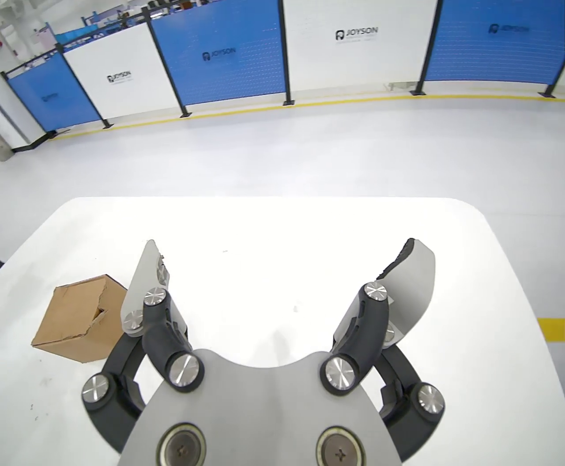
Along the camera's viewing axis, point 142,105 is 2.6m out.
Point 117,43 lies at a distance from point 467,381 of about 3.4m.
The real-world distance between point 472,76 and point 200,18 is approximately 2.8m.
The camera is separated from point 117,43 by 2.1m.
The distance from the camera to point 472,76 comes out to 1.9m.
Of point 200,18 and point 467,381, the lower depth value goes to point 467,381.
Seen from the camera, of point 433,182 and point 321,155 the further one is point 321,155.
The 3D distance between point 321,155 and point 142,105 comes to 2.4m.
